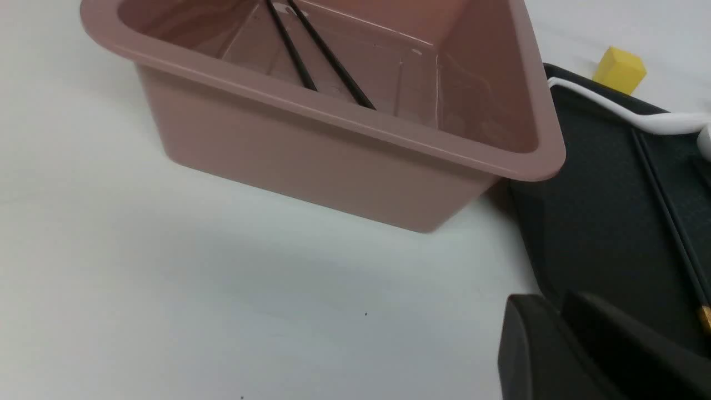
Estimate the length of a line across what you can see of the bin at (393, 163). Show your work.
Real span ≈ 20.6 cm
Edge pixels: (154, 115), (555, 115)
Apparent span = 555 - 154 = 401 px
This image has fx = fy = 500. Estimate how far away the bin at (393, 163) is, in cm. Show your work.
Depth = focal length · real span / apparent span = 500 · 20.6 / 401 = 25.7 cm
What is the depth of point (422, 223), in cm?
29.4
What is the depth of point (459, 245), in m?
0.307
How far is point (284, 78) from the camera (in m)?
0.368
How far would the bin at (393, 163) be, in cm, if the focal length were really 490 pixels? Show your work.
Depth = focal length · real span / apparent span = 490 · 20.6 / 401 = 25.2 cm
